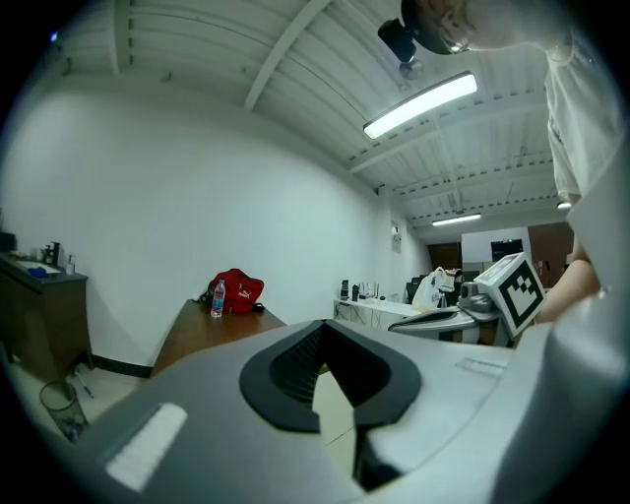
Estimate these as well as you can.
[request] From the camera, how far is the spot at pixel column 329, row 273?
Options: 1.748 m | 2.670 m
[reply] 1.748 m
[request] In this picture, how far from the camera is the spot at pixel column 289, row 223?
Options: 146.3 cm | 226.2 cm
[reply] 146.3 cm
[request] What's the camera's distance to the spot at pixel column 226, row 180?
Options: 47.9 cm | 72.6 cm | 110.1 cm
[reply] 110.1 cm
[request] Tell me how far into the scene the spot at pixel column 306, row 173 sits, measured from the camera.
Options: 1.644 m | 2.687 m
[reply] 1.644 m
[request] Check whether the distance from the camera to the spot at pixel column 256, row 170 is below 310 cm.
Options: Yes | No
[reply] Yes
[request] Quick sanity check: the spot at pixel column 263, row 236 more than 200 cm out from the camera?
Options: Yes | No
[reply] No
